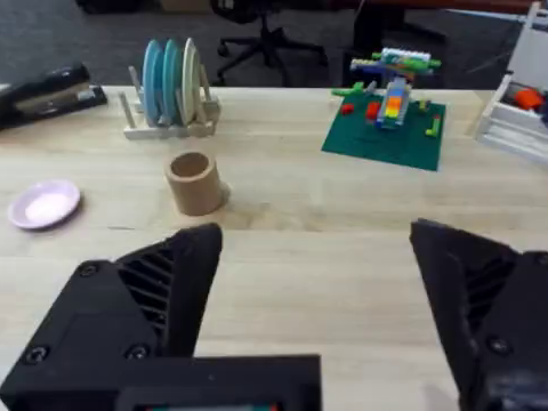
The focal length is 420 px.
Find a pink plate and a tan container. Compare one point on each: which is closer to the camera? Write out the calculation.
Pink plate: at (45, 204), depth ≈ 51.1 cm
Tan container: at (191, 182), depth ≈ 46.3 cm
Comparison: 46.3 < 51.1
Closer: tan container
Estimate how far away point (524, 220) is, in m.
0.496
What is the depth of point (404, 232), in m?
0.485
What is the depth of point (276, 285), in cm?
43.5
